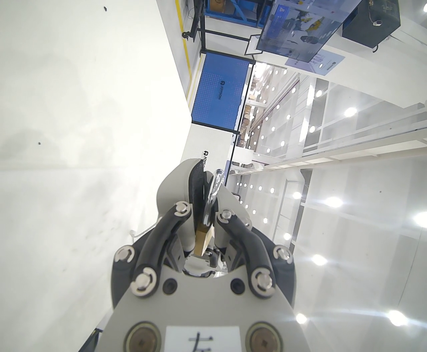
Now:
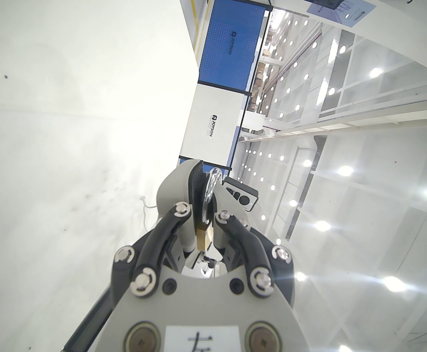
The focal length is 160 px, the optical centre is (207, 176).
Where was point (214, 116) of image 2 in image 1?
[205, 152]
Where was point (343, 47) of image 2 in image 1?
[319, 91]
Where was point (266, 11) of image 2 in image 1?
[250, 64]
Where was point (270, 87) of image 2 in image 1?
[256, 126]
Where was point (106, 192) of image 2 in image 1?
[103, 232]
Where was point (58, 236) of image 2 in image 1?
[57, 276]
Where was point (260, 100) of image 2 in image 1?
[248, 137]
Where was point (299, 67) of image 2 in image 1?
[281, 109]
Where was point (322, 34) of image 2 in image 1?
[300, 81]
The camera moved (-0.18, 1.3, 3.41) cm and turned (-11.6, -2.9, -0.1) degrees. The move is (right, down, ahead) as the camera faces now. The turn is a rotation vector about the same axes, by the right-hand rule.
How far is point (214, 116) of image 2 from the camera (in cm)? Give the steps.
Match in image 1: (205, 152)
Lens distortion: small
Corrected for the turn = (205, 152) rotated by (11.6, 2.9, 0.1) degrees = (213, 117)
Disparity in x = 213 - 214 = -1 px, too small to triangulate
Depth ≈ 301.2 cm
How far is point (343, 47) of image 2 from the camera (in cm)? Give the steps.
Match in image 1: (319, 91)
Lens distortion: too large to triangulate
Depth ≈ 628.3 cm
